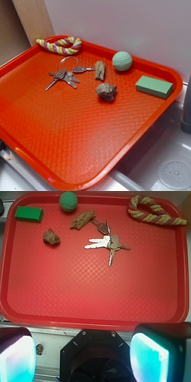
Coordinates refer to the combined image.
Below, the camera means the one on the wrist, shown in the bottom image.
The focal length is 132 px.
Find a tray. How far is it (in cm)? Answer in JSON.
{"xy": [88, 294], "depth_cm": 28.4}
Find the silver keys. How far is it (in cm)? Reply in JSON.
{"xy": [106, 243], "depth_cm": 28.9}
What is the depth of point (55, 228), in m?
0.300
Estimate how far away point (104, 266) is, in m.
0.287
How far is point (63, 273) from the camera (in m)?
0.290
